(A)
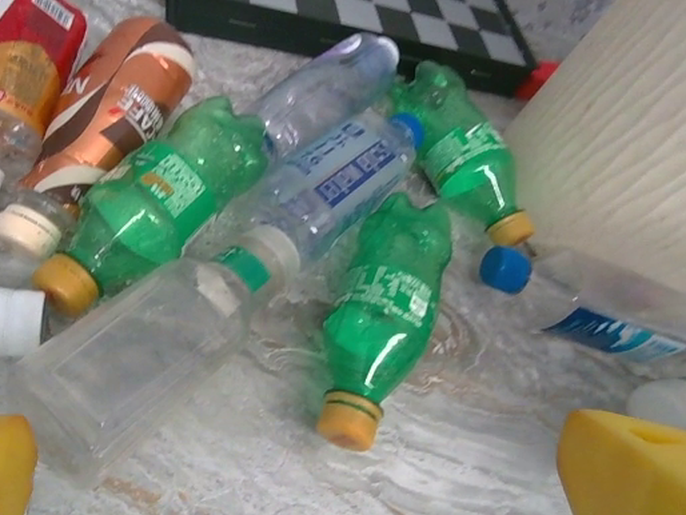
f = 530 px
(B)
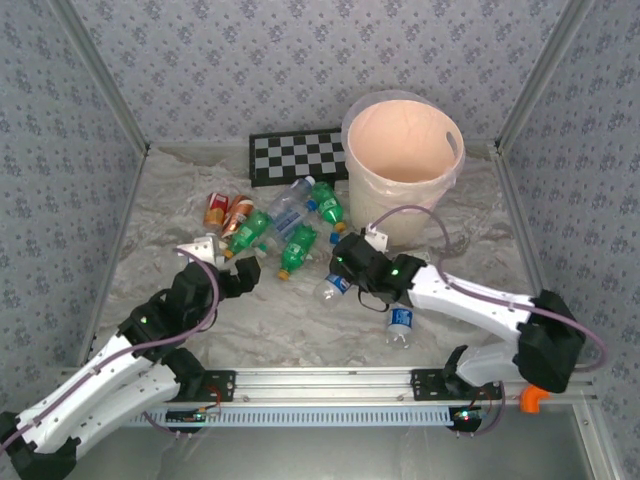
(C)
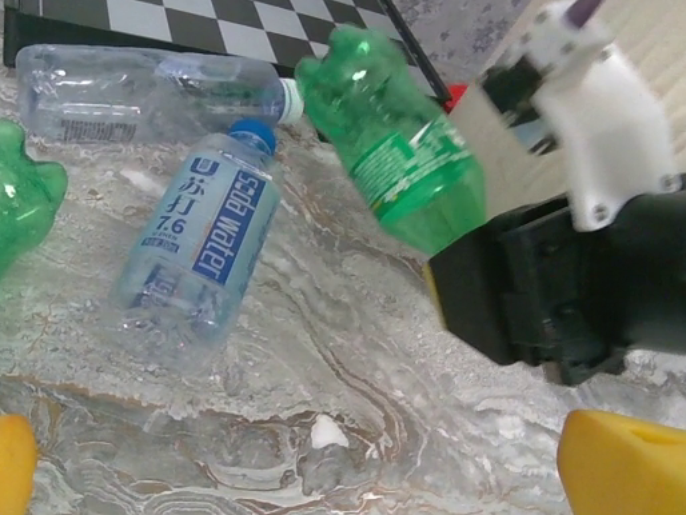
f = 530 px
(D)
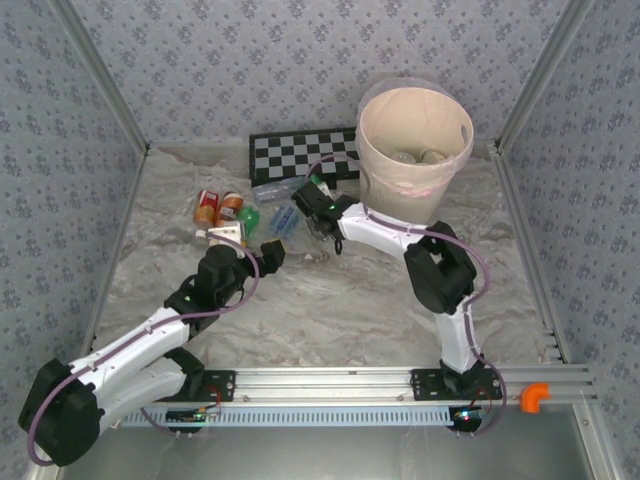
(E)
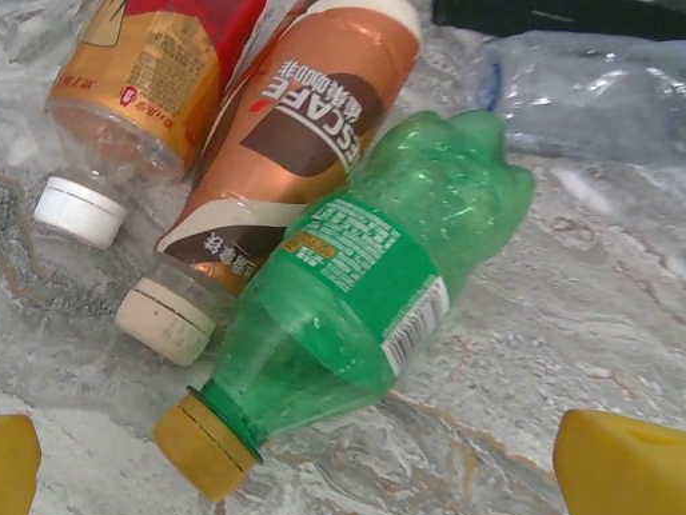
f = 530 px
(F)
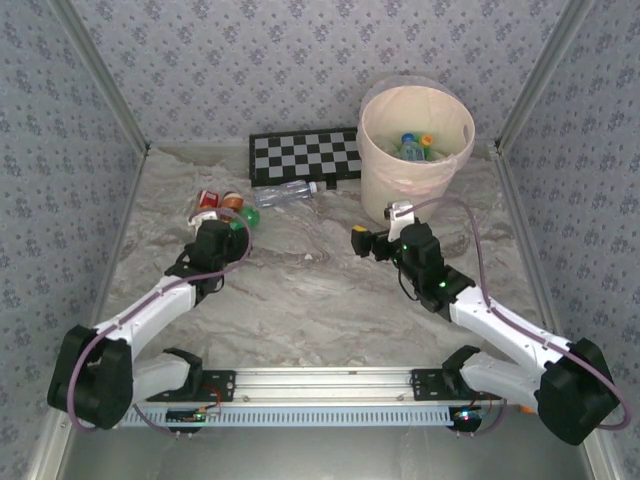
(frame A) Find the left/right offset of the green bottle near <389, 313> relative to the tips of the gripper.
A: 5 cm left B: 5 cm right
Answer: B
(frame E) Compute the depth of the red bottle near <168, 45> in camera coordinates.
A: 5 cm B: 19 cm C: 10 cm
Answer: B
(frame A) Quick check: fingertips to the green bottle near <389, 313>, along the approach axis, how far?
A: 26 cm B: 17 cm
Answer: B
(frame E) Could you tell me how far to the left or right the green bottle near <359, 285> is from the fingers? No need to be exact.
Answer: 2 cm right
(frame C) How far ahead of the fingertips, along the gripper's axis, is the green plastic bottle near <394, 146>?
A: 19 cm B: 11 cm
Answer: A
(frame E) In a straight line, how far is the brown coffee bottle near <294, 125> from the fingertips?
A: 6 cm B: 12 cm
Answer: B
